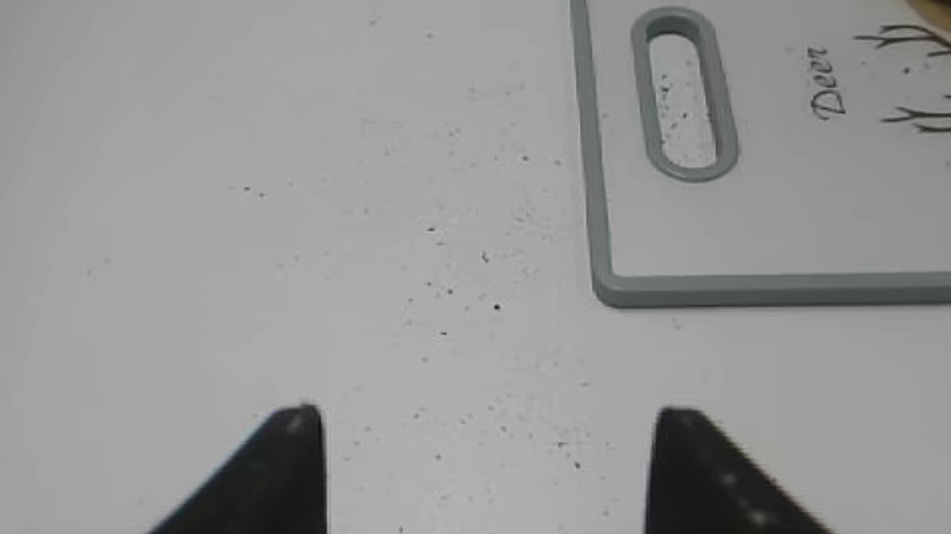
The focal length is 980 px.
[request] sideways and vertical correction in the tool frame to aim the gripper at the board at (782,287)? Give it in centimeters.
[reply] 11.8 cm right, 8.6 cm down
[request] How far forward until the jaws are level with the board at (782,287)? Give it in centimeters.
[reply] 25.0 cm
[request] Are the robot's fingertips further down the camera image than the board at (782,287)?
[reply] yes
